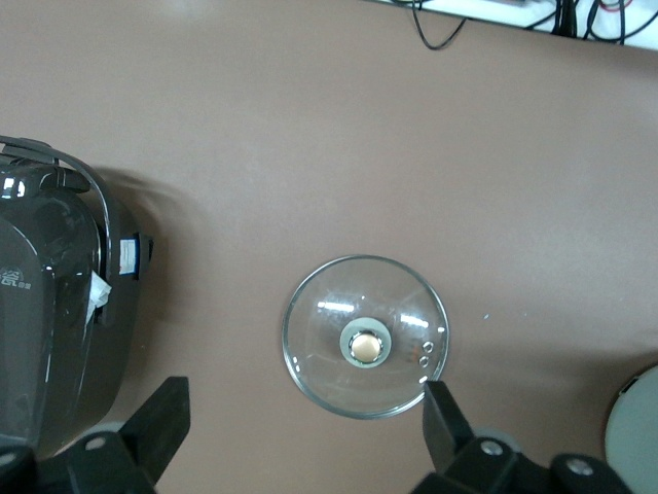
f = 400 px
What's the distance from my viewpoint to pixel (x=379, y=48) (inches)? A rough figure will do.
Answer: 23 in
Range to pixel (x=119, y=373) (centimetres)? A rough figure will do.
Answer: 55 cm
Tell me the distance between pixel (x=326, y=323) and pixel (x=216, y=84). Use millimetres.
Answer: 388 mm
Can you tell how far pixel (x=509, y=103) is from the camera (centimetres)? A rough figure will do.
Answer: 57 cm
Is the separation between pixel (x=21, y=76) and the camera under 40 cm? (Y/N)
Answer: N
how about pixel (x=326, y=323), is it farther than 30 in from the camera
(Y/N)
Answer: N
